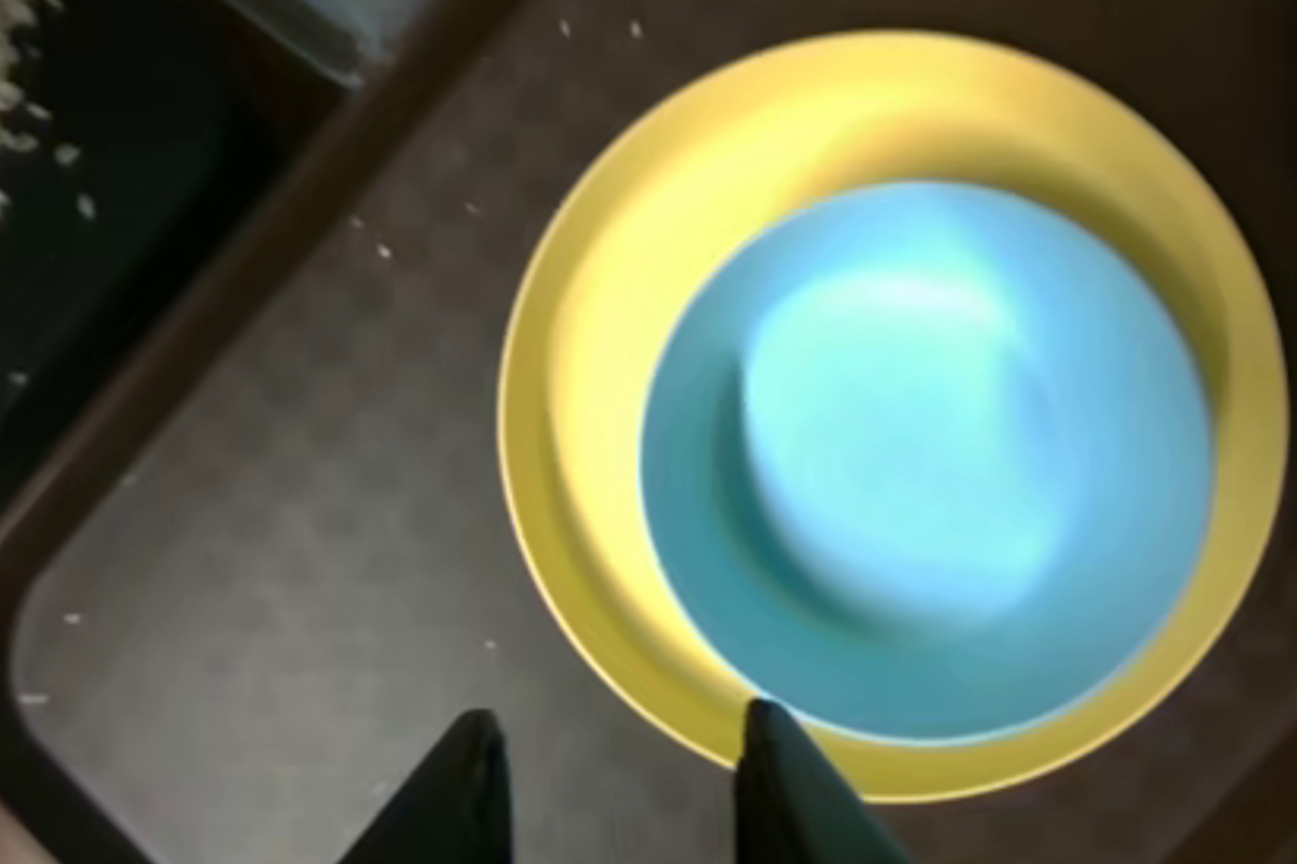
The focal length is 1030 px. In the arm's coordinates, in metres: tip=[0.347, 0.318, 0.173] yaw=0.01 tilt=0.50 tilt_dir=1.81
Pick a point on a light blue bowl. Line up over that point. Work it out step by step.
Light blue bowl: pixel (931, 460)
Going straight down, the gripper lands at: (679, 605)
Gap right in the image: about 0.061 m
Gap up in the image: about 0.034 m
Image right, in the arm's axes = (cos(yaw), sin(yaw)) = (cos(0.01), sin(0.01)) = (1.000, 0.010)
Image up, in the arm's axes = (-sin(yaw), cos(yaw)) = (-0.010, 1.000)
Move = gap right * image right + gap up * image up = 0.061 * (1.000, 0.010) + 0.034 * (-0.010, 1.000) = (0.061, 0.035) m
Goal = tip + move = (0.347, 0.318) + (0.061, 0.035) = (0.408, 0.353) m
Distance to move = sqrt(0.061^2 + 0.035^2) = 0.070 m
Lined up before moving (within 0.02 m)? 0.070 >= 0.02, so no
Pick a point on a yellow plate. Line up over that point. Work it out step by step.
Yellow plate: pixel (846, 112)
Going straight down, the gripper lands at: (679, 605)
Gap right in the image: about 0.040 m
Gap up in the image: about 0.121 m
Image right, in the arm's axes = (cos(yaw), sin(yaw)) = (cos(0.01), sin(0.01)) = (1.000, 0.010)
Image up, in the arm's axes = (-sin(yaw), cos(yaw)) = (-0.010, 1.000)
Move = gap right * image right + gap up * image up = 0.040 * (1.000, 0.010) + 0.121 * (-0.010, 1.000) = (0.039, 0.121) m
Goal = tip + move = (0.347, 0.318) + (0.039, 0.121) = (0.386, 0.439) m
Distance to move = sqrt(0.039^2 + 0.121^2) = 0.127 m
Lined up before moving (within 0.02 m)? 0.127 >= 0.02, so no
